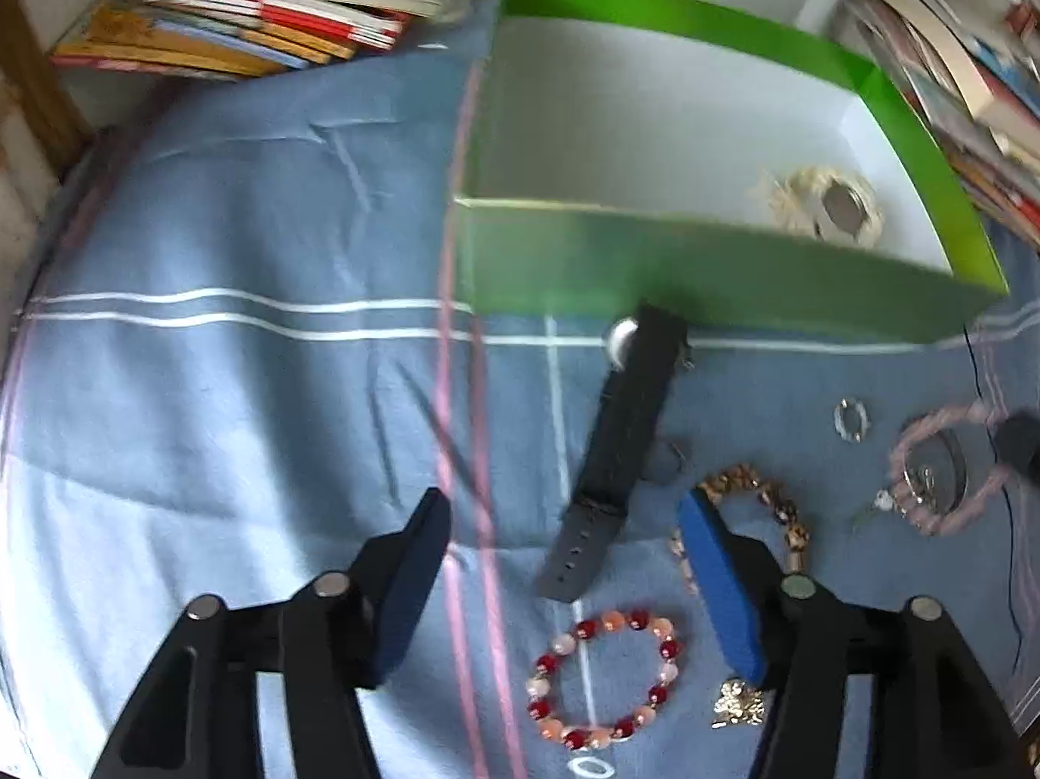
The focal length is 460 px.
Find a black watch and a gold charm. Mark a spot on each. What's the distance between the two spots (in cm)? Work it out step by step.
Black watch: pixel (626, 440), depth ~ 14.9 cm
Gold charm: pixel (736, 705), depth ~ 13.2 cm
Difference across the image ~ 11.2 cm
Depth difference = 14.9 - 13.2 = 1.7 cm
Total distance = sqrt(difference across the image**2 + depth difference**2) = sqrt(11.2**2 + 1.7**2) = 11.3 cm
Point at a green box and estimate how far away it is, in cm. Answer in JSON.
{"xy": [713, 277], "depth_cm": 16.3}
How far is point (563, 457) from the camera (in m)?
0.18
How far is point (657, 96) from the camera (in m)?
0.26
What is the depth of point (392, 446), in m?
0.17
